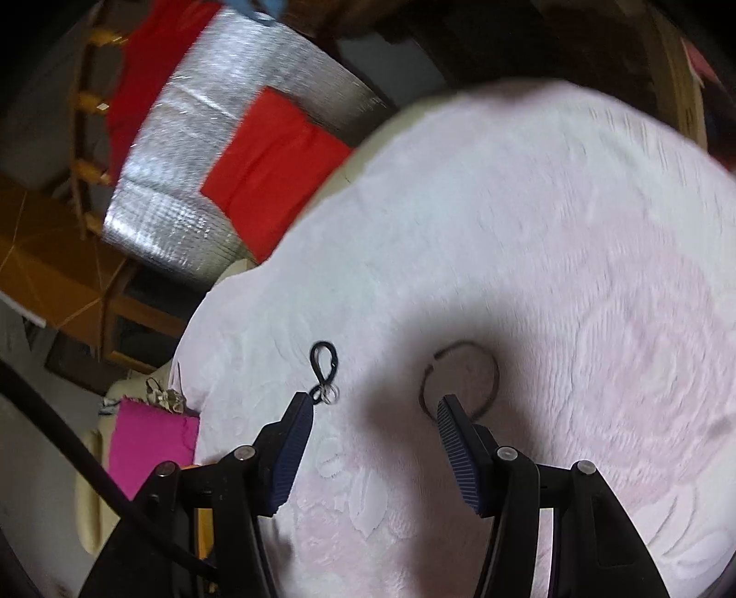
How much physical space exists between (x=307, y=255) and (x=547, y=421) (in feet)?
1.304

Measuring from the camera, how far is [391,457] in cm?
20.0

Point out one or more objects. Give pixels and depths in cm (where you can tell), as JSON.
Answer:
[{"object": "brown band", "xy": [460, 379]}, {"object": "towel", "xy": [528, 221], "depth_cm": 18.7}, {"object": "black ring", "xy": [323, 363]}]

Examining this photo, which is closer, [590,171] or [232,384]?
[590,171]

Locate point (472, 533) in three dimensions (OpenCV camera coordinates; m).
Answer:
(0.063, 0.132, 0.134)

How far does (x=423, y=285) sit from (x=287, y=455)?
0.191m

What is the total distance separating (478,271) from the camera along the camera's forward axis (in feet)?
0.683

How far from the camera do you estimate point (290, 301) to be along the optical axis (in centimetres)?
41.5

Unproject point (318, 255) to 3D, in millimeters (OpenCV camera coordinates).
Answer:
(-79, -102, 403)

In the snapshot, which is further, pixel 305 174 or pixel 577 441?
pixel 305 174

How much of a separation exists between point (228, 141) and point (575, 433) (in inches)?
40.25

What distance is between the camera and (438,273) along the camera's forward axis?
0.235 m

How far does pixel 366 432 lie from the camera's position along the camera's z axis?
0.226m

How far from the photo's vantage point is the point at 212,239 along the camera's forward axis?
0.925m

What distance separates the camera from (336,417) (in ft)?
0.837

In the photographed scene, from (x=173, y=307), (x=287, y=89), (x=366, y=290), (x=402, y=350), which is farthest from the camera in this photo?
(x=173, y=307)

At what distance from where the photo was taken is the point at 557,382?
140 mm

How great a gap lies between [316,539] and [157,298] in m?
1.097
